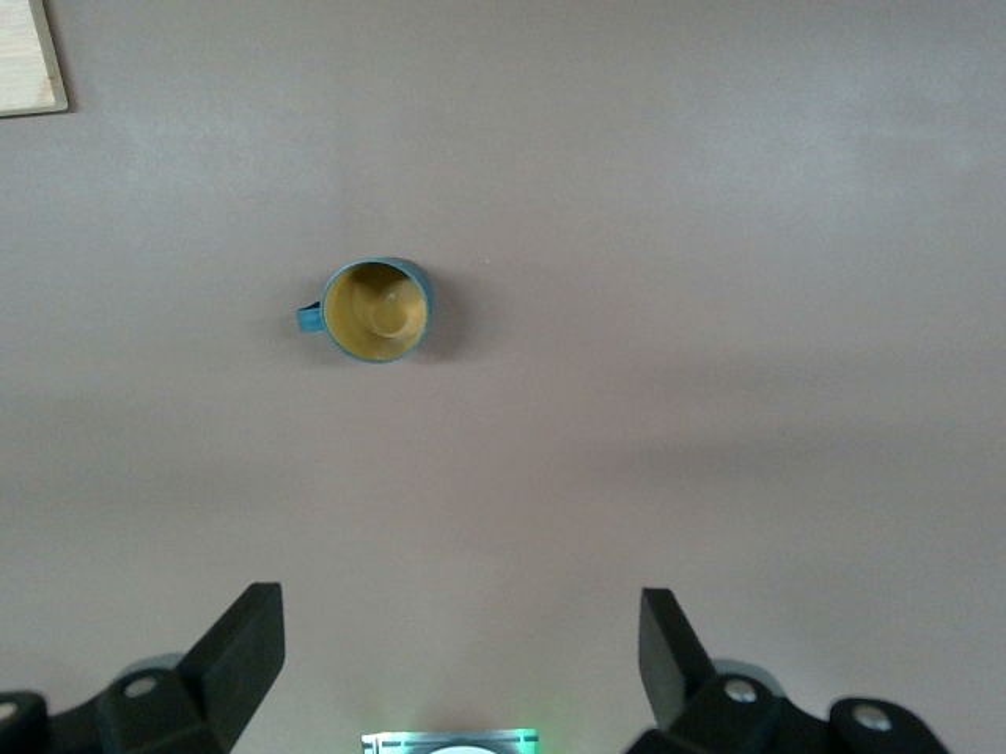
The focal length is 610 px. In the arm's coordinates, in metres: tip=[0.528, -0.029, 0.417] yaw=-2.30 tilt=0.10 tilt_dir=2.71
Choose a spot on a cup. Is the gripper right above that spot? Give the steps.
Cup: pixel (374, 307)
Spot straight below the gripper: (477, 349)
Gap right in the image ~ -0.093 m
Gap up in the image ~ 0.041 m
Image right, in the arm's axes = (cos(yaw), sin(yaw)) = (cos(-2.30), sin(-2.30)) = (-0.666, -0.746)
Image up, in the arm's axes = (-sin(yaw), cos(yaw)) = (0.746, -0.666)
Move = gap right * image right + gap up * image up = -0.093 * (-0.666, -0.746) + 0.041 * (0.746, -0.666) = (0.093, 0.042) m
New position = tip + move = (0.528, -0.029) + (0.093, 0.042) = (0.621, 0.013) m
Distance to move = sqrt(0.093**2 + 0.042**2) = 0.102 m
Lined up (within 0.02 m)? 0.102 >= 0.02, so no
